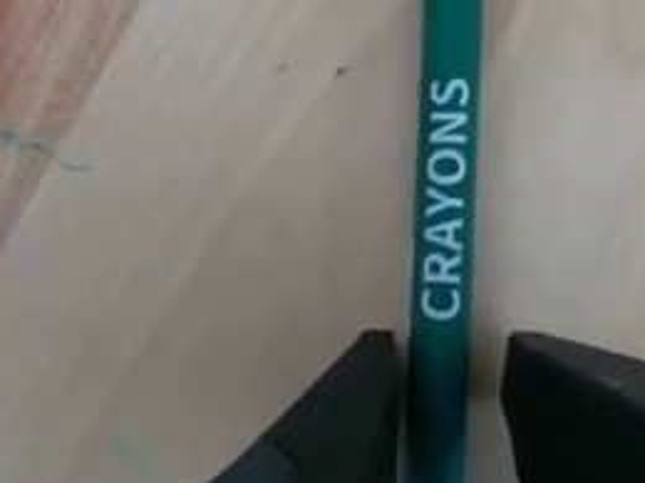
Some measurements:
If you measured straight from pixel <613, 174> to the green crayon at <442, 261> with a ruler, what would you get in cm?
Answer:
2.6
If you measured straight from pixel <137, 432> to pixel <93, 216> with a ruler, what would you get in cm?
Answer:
2.9
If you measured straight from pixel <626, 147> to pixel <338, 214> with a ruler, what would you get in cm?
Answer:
3.8
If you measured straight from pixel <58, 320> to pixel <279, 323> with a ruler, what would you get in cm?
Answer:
2.9
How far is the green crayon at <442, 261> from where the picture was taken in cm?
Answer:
9.6
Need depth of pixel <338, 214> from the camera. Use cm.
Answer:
10.4
